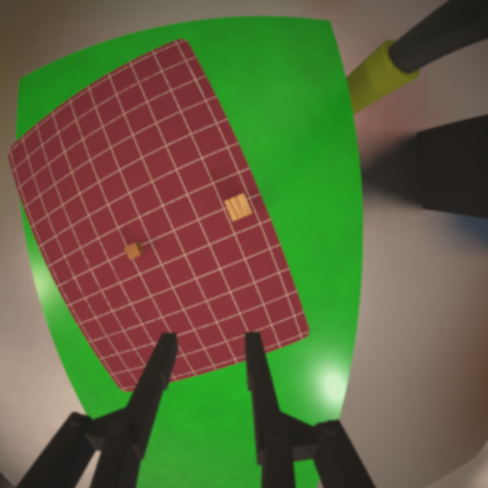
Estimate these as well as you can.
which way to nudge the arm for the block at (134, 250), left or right Left.
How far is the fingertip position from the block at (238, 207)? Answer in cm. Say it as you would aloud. Twenty-six centimetres.
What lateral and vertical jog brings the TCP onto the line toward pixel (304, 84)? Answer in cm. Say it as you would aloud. Right: thirteen centimetres / up: twenty-four centimetres.
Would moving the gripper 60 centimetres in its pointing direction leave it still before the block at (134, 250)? No.
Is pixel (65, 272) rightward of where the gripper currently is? No.
